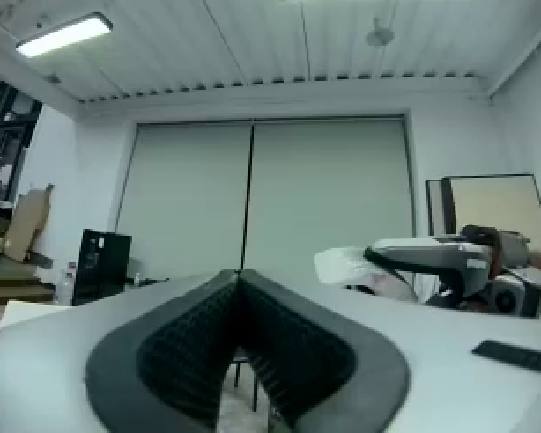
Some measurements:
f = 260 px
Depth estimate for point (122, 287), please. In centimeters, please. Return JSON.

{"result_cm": 296.2}

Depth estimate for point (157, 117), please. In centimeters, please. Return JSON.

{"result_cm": 332.6}

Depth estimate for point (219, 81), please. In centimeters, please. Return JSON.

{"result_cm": 290.5}

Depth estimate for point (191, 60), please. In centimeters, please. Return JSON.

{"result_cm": 245.7}

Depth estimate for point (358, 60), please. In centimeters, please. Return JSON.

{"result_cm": 241.4}

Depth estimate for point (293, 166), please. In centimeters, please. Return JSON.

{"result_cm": 317.4}

